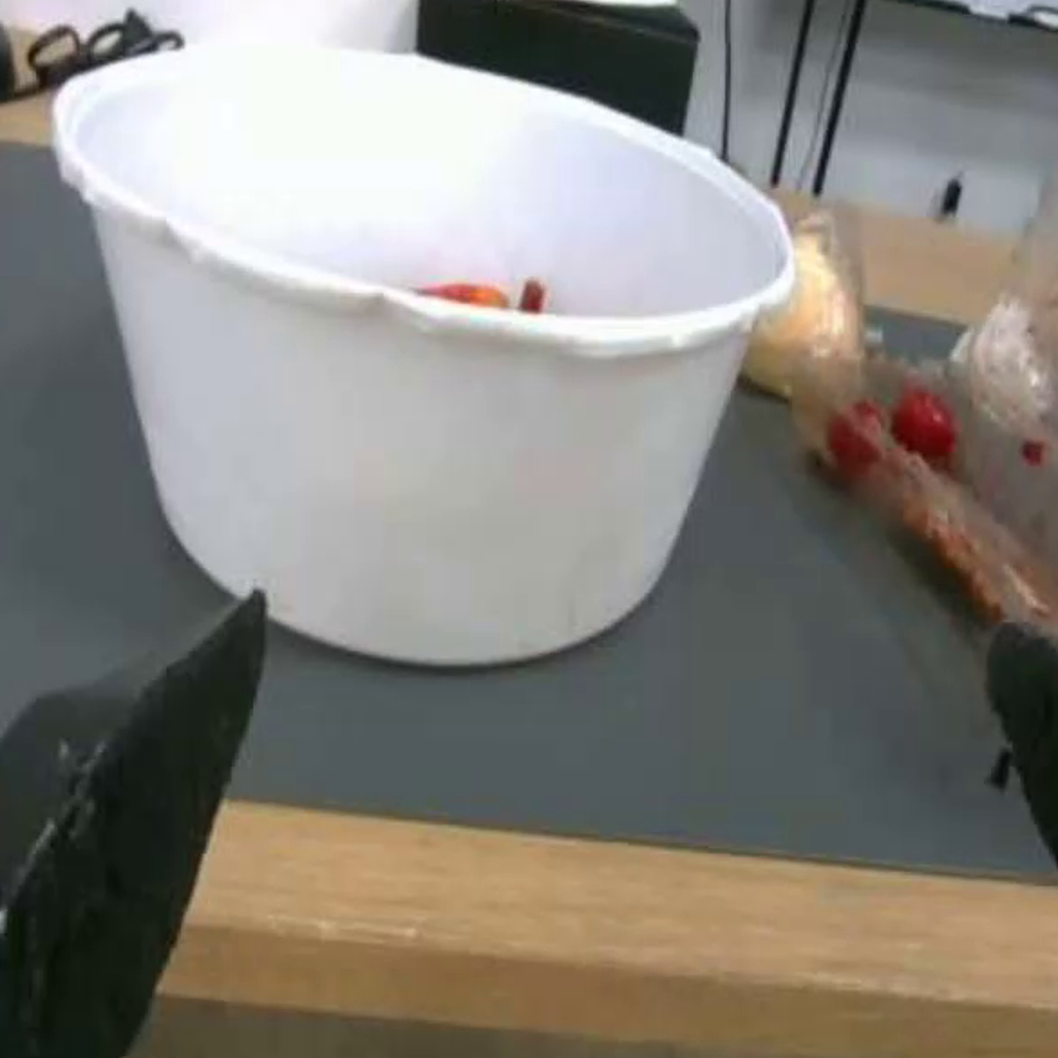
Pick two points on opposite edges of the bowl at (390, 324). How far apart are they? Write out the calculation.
Real size ≈ 21.3 cm
Endpoints: (310, 637), (456, 68)
Size in the image = √((456 - 310)² + (637 - 68)²) = 587 px
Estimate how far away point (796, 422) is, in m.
0.429
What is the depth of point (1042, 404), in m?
0.431
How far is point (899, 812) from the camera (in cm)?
26.1
